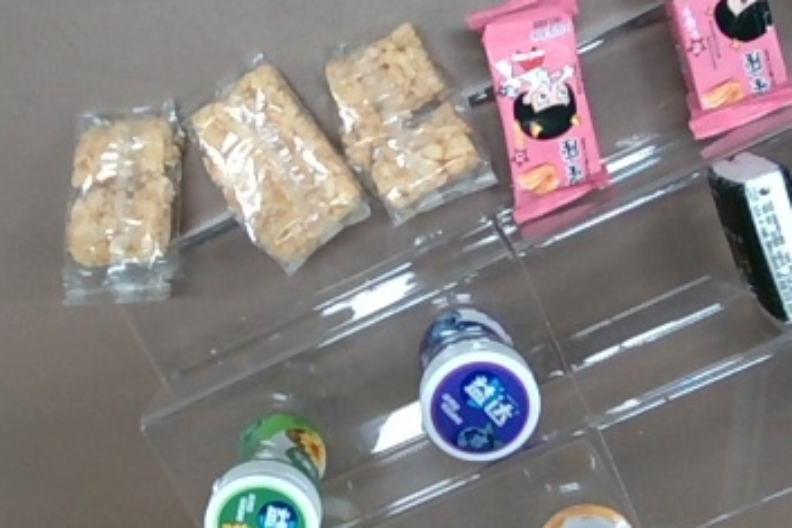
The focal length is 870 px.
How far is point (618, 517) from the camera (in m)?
0.423
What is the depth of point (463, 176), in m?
0.485
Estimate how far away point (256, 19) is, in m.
0.523
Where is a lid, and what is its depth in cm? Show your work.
Position in the image: (263, 511)
Edges: (205, 519), (319, 519)
Size in the image = 319 - 205 = 114 px
Actual size ≈ 5.5 cm
Distance from the camera = focal length · actual size / size in the image = 870 · 5.5 / 114 = 42.0 cm
